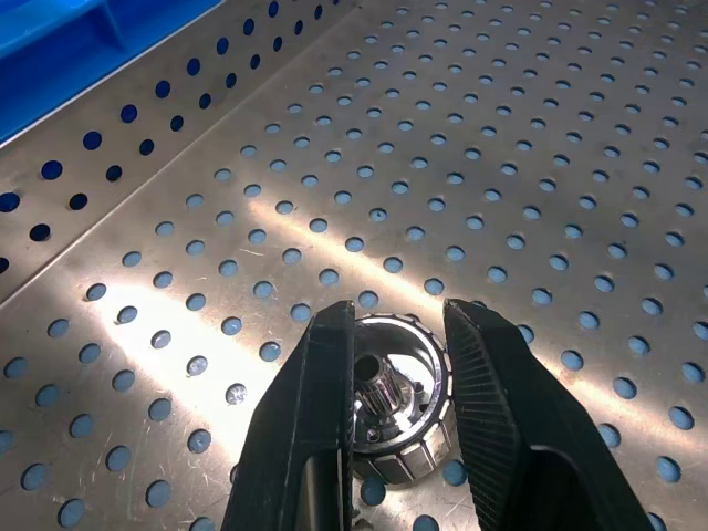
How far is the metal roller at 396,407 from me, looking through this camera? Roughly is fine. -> 4 inches
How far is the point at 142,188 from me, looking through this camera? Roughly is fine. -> 7 inches
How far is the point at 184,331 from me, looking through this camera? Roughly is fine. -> 6 inches
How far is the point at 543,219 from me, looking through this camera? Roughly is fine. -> 7 inches
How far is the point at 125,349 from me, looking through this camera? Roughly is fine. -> 5 inches
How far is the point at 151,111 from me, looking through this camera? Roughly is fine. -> 6 inches
